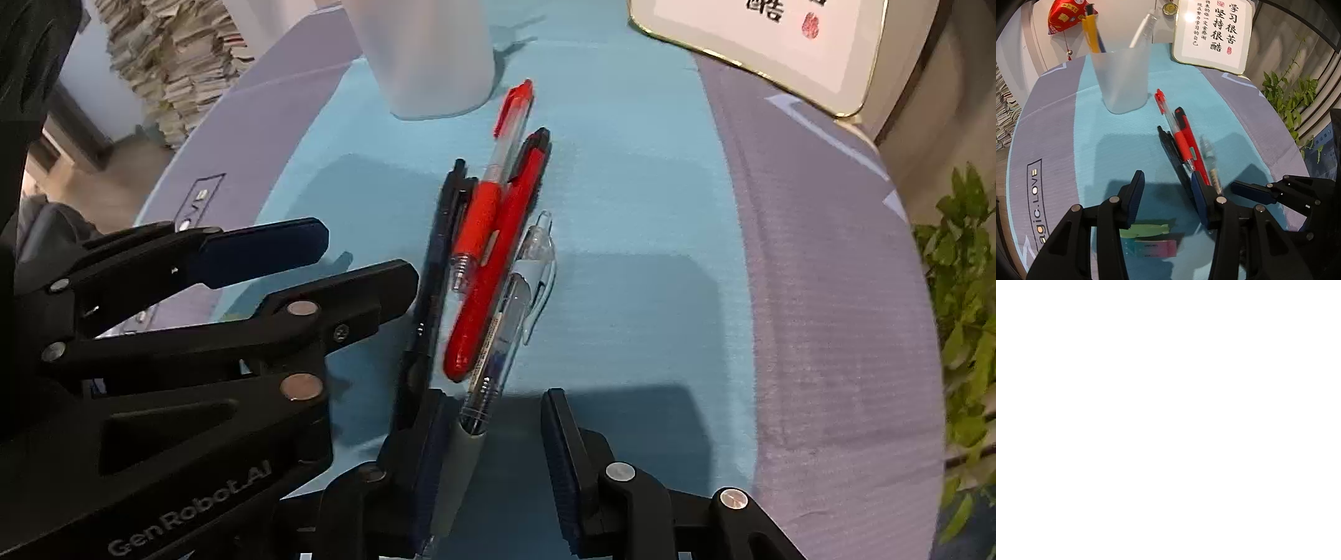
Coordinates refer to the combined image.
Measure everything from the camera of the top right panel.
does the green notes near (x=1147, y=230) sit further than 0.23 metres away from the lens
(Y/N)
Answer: N
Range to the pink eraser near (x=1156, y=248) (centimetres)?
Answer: Roughly 9.4 centimetres
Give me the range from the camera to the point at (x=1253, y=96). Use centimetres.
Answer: Roughly 25.0 centimetres
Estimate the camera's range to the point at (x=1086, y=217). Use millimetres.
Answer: Roughly 63 millimetres
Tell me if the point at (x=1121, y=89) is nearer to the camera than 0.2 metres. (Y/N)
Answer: Y
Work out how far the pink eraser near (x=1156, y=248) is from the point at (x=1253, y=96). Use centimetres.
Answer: Roughly 32.5 centimetres
